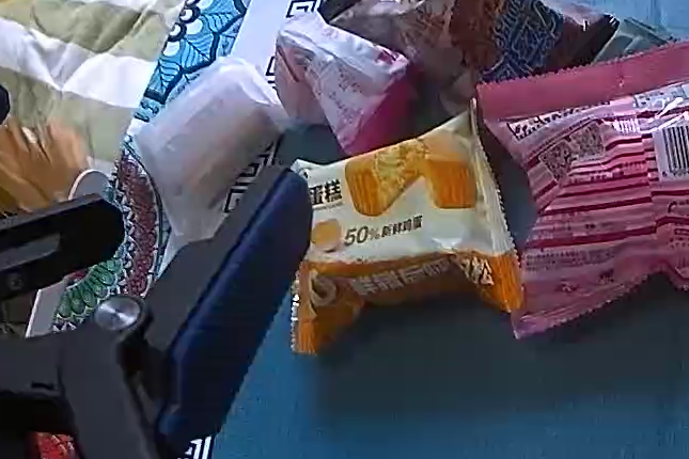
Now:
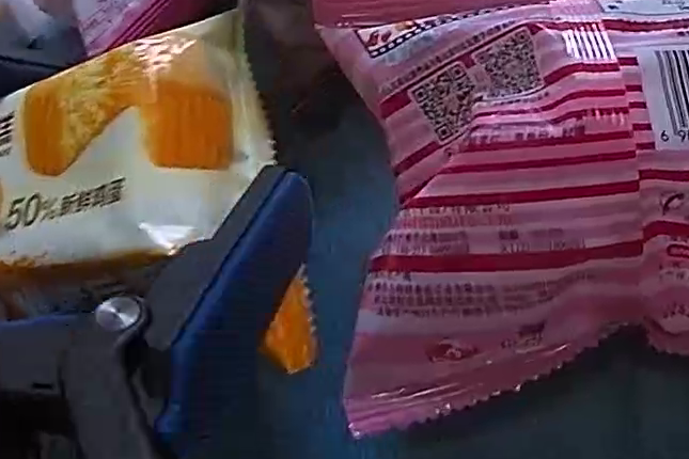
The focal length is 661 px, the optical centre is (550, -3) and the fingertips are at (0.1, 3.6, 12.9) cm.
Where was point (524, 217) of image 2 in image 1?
[597, 217]
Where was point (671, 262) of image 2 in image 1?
[676, 237]
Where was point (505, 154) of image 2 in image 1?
[586, 186]
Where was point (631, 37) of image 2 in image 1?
[651, 121]
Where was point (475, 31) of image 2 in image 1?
[570, 124]
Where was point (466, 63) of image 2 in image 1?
[567, 140]
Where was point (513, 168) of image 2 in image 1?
[590, 193]
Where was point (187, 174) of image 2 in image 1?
[456, 211]
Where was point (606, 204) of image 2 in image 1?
[636, 208]
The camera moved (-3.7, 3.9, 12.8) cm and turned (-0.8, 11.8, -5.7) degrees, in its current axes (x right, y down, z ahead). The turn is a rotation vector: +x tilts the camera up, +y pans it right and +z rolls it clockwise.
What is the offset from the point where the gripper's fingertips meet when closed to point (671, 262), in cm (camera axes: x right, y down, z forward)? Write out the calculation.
In image 1: (676, 237)
Lens distortion: significant, but it mostly cancels in the depth
Corrected for the turn = (676, 237) rotated by (0.8, -11.8, 5.7) degrees = (515, 228)
Parallax in x = 515 - 671 = -156 px
Pixels from centre = 515 - 550 = -35 px
Depth = (focal length · move right - pixels from centre · move ahead) / parallax = (661 · (-3.7) - (-35) · 12.8) / (-156) = (-2445.7 - (-448)) / (-156) = -1997.7 / (-156) = 12.8 cm
Right of the camera ≈ 2.5 cm
Down from the camera ≈ 5.5 cm
From the fingertips = (right, down, depth) - fingertips = (2.5, 5.5, 12.8) - (0.1, 3.6, 12.9) = (2.4, 1.9, -0.1) cm
Between the fingers? maybe
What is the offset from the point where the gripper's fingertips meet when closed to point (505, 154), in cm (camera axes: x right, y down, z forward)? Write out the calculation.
In image 1: (586, 186)
Lens distortion: small
Corrected for the turn = (586, 186) rotated by (0.8, -11.8, 5.7) degrees = (431, 174)
Parallax in x = 431 - 505 = -74 px
Pixels from centre = 431 - 550 = -119 px
Depth = (focal length · move right - pixels from centre · move ahead) / parallax = (661 · (-3.7) - (-119) · 12.8) / (-74) = (-2445.7 - (-1523.2)) / (-74) = -922.5 / (-74) = 12.5 cm
Right of the camera = (x - centre x) · depth / focal length = (505 - 550) · 12.5 / 661 = -0.9 cm
Down from the camera = (y - centre y) · depth / focal length = (154 - (-3)) · 12.5 / 661 = 3.0 cm
From the fingertips = (right, down, depth) - fingertips = (-0.9, 3.0, 12.5) - (0.1, 3.6, 12.9) = (-1.0, -0.6, -0.4) cm
Between the fingers? yes
